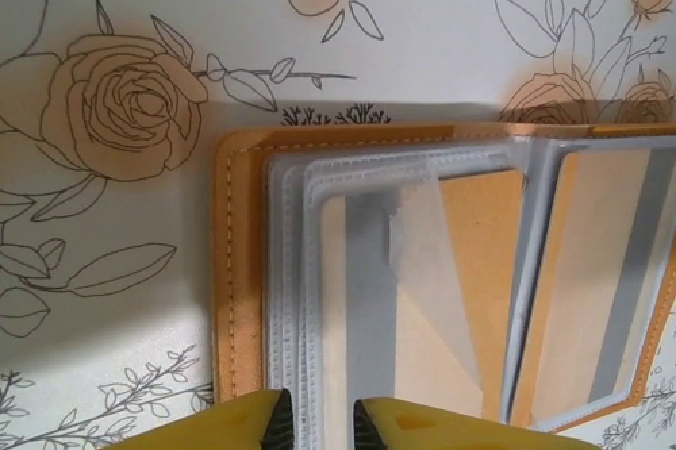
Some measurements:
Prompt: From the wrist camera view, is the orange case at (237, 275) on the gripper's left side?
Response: Yes.

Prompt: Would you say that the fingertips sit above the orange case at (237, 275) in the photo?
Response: No.

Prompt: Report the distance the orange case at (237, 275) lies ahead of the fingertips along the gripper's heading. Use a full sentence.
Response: For the fingertips to be even with the orange case at (237, 275), the arm must advance 0.021 meters.

